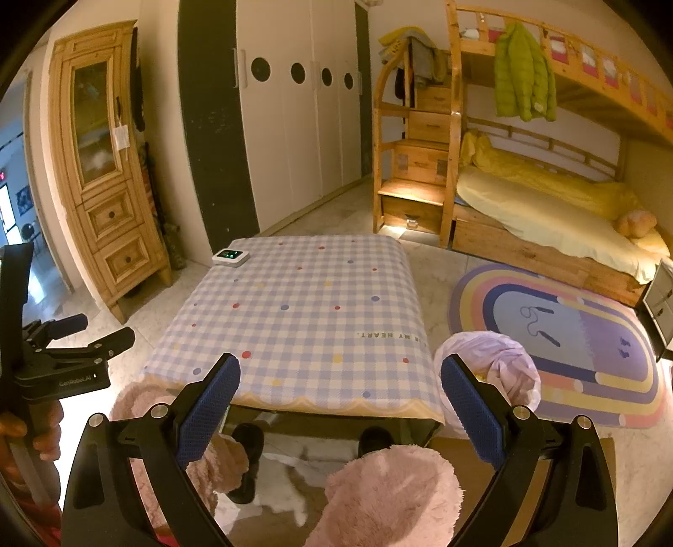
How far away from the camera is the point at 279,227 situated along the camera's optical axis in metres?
1.742

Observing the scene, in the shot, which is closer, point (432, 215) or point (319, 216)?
point (432, 215)

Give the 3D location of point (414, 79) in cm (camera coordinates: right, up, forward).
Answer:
(62.1, 174.6, 160.1)

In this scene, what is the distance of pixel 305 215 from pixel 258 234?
0.504m

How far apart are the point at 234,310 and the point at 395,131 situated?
2744 mm

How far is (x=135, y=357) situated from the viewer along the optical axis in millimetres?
850

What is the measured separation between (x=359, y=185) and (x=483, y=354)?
7.648 ft

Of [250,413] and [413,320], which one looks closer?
[413,320]

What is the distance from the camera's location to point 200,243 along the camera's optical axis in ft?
4.306

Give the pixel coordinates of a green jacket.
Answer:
[522, 72]

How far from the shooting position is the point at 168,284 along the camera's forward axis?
4.130 ft

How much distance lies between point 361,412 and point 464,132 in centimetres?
222.7

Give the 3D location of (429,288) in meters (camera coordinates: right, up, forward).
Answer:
(0.416, -0.007, 1.168)

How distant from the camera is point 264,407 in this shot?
1.008ft

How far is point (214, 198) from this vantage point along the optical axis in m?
1.203

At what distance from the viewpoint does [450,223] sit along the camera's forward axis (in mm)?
1357

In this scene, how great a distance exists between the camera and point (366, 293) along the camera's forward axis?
477 mm

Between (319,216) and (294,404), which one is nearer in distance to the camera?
(294,404)
